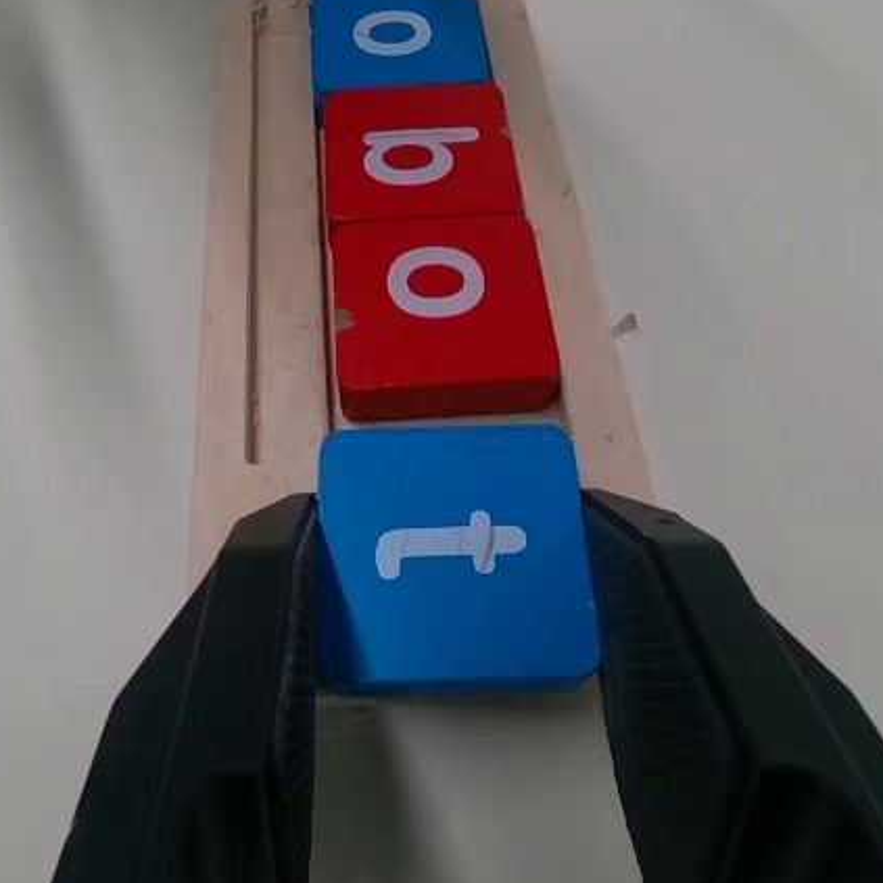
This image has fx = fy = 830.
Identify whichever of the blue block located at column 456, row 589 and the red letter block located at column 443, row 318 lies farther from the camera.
the red letter block
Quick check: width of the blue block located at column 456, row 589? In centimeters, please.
around 2.8 cm
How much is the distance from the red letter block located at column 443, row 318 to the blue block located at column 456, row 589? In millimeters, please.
around 40 mm
